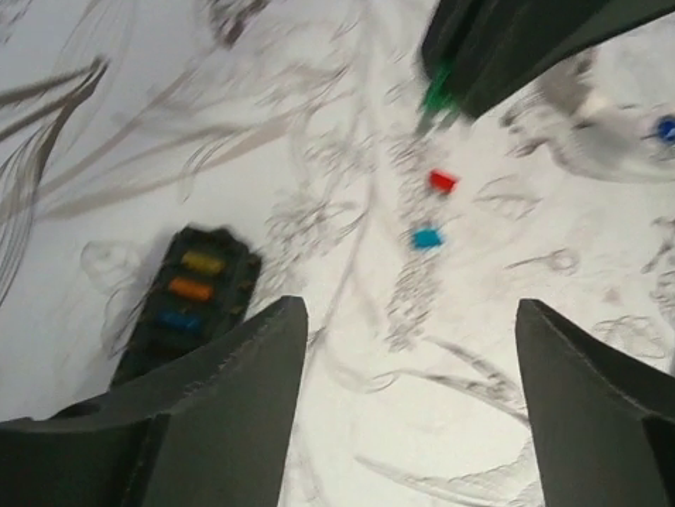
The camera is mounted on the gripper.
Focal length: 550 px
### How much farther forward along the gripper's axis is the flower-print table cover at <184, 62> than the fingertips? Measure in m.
Along the tool axis, the flower-print table cover at <184, 62> sits beyond the tool tip by 0.246 metres.

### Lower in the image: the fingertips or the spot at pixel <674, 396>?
In the image, the spot at pixel <674, 396> appears lower than the fingertips.

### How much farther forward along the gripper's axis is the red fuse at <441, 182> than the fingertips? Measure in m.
Along the tool axis, the red fuse at <441, 182> sits beyond the tool tip by 0.193 metres.

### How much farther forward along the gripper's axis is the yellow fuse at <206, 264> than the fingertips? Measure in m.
Along the tool axis, the yellow fuse at <206, 264> sits beyond the tool tip by 0.091 metres.

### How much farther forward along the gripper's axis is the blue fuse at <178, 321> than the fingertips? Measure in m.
Along the tool axis, the blue fuse at <178, 321> sits beyond the tool tip by 0.061 metres.

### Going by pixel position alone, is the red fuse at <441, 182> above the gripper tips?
Yep.

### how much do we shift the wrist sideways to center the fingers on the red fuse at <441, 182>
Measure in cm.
Centering the tool tip on the red fuse at <441, 182> calls for a sideways translation of 2.4 centimetres to the right.

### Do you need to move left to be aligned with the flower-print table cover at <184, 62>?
Yep

